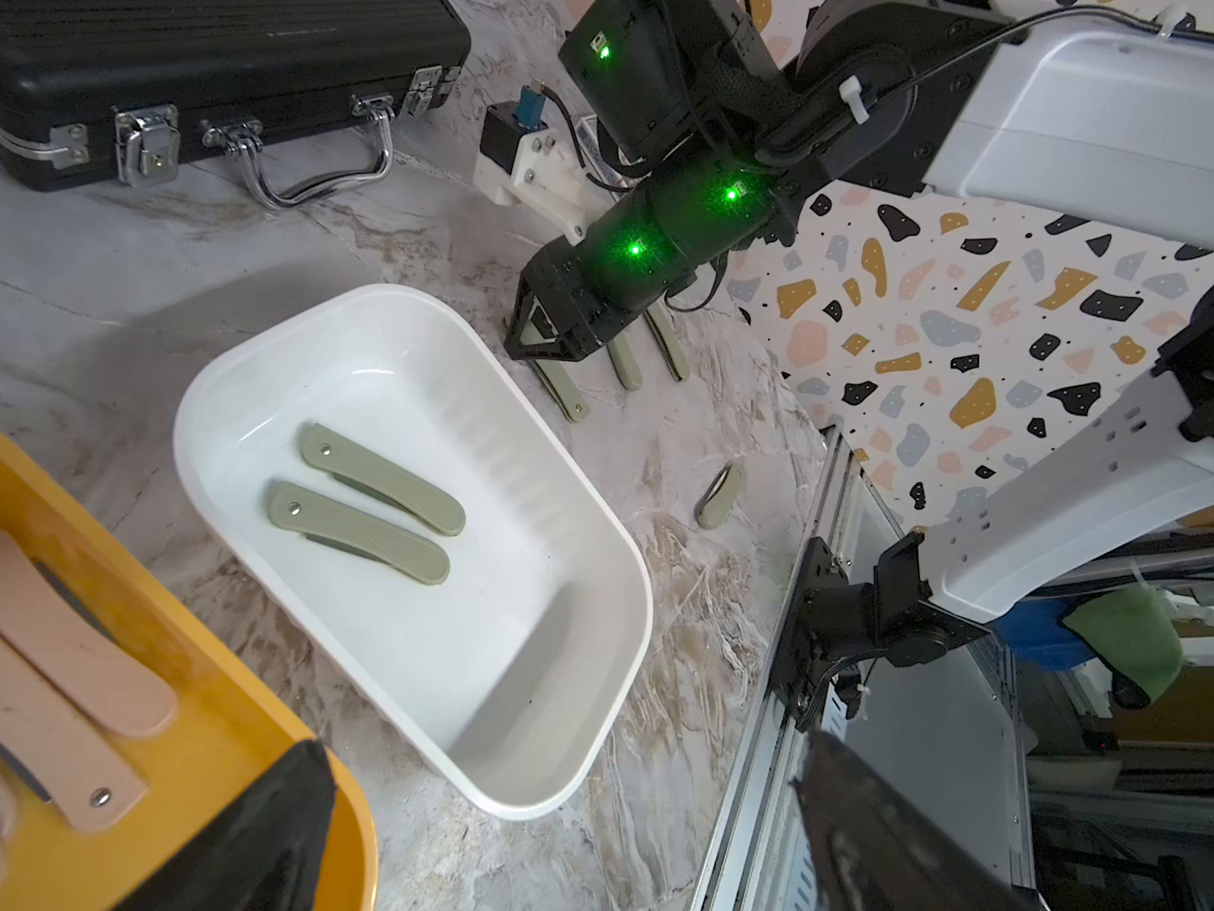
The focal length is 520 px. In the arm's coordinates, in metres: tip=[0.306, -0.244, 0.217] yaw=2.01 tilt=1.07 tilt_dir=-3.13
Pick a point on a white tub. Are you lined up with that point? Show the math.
White tub: pixel (495, 663)
Going straight down, the gripper lands at: (308, 749)
Gap right in the picture: about 0.094 m
Gap up in the picture: about 0.042 m
Picture right, in the arm's axes = (cos(yaw), sin(yaw)) = (cos(2.01), sin(2.01)) = (-0.425, 0.905)
Picture up, in the arm's axes = (-sin(yaw), cos(yaw)) = (-0.905, -0.425)
Move = gap right * picture right + gap up * picture up = 0.094 * (-0.425, 0.905) + 0.042 * (-0.905, -0.425) = (-0.078, 0.067) m
Goal = tip + move = (0.306, -0.244) + (-0.078, 0.067) = (0.228, -0.177) m
Length of the move = sqrt((-0.078)^2 + 0.067^2) = 0.103 m
Lined up (within 0.02 m)? 0.103 >= 0.02, so no
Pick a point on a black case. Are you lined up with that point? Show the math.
Black case: pixel (70, 57)
Going straight down, the gripper lands at: (308, 749)
Gap right in the picture: about -0.155 m
Gap up in the picture: about 0.239 m
Picture right, in the arm's axes = (cos(yaw), sin(yaw)) = (cos(2.01), sin(2.01)) = (-0.425, 0.905)
Picture up, in the arm's axes = (-sin(yaw), cos(yaw)) = (-0.905, -0.425)
Move = gap right * picture right + gap up * picture up = -0.155 * (-0.425, 0.905) + 0.239 * (-0.905, -0.425) = (-0.150, -0.242) m
Goal = tip + move = (0.306, -0.244) + (-0.150, -0.242) = (0.156, -0.486) m
Length of the move = sqrt((-0.150)^2 + (-0.242)^2) = 0.285 m
Lined up (within 0.02 m)? 0.285 >= 0.02, so no
